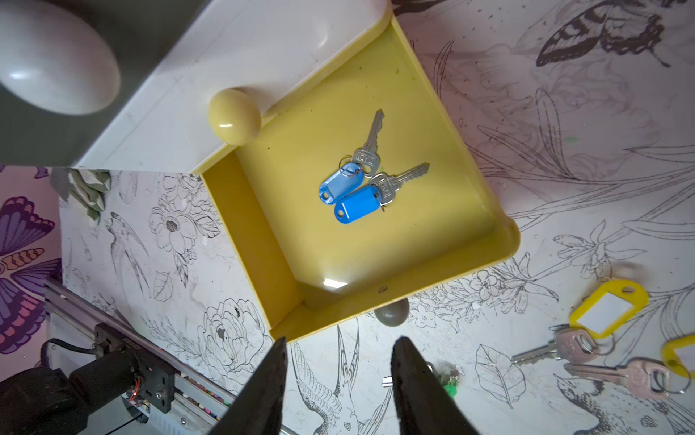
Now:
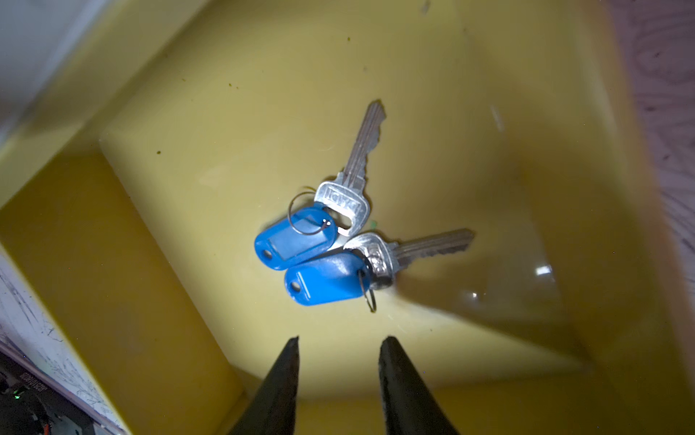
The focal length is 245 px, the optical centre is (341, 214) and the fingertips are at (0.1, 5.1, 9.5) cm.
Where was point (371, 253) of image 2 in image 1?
[381, 184]
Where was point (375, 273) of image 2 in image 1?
[384, 195]
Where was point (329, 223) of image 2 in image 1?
[359, 171]
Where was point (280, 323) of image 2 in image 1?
[331, 241]
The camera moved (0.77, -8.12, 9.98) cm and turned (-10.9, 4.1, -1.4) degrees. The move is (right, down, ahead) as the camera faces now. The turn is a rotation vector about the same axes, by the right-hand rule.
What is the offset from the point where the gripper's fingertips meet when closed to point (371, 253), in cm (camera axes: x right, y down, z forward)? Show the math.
In image 1: (381, 184)
Lens distortion: small
Corrected for the turn = (381, 184) rotated by (10.9, -4.1, 1.4) degrees = (366, 136)
Disparity in y = 136 − 253 = -117 px
Pixels from centre = 136 − 214 = -78 px
Depth = (focal length × move down − pixels from centre × move ahead) / disparity = (245 × (-8.12) − (-78) × 9.98) / (-117) = (-1989.4 − (-778.44)) / (-117) = -1210.96 / (-117) = 10.4 cm
Right of the camera = (x − centre x) × depth / focal length = (371 − 341) × 10.4 / 245 = 1.3 cm
Down from the camera = (y − centre y) × depth / focal length = (253 − 214) × 10.4 / 245 = 1.7 cm
Offset = (right, down, depth) − fingertips = (1.3, 1.7, 10.4) − (0.1, 5.1, 9.5) = (1.2, -3.4, 0.9) cm
Between the fingers? no
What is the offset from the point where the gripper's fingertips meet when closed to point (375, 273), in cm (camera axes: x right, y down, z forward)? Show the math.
In image 1: (384, 195)
Lens distortion: small
Corrected for the turn = (384, 195) rotated by (10.9, -4.1, 1.4) degrees = (368, 148)
Disparity in y = 148 − 273 = -125 px
Pixels from centre = 148 − 214 = -66 px
Depth = (focal length × move down − pixels from centre × move ahead) / disparity = (245 × (-8.12) − (-66) × 9.98) / (-125) = (-1989.4 − (-658.68)) / (-125) = -1330.72 / (-125) = 10.6 cm
Right of the camera ≈ 1.5 cm
Down from the camera ≈ 2.4 cm
Offset = (right, down, depth) − fingertips = (1.5, 2.4, 10.6) − (0.1, 5.1, 9.5) = (1.4, -2.7, 1.1) cm
Between the fingers? no
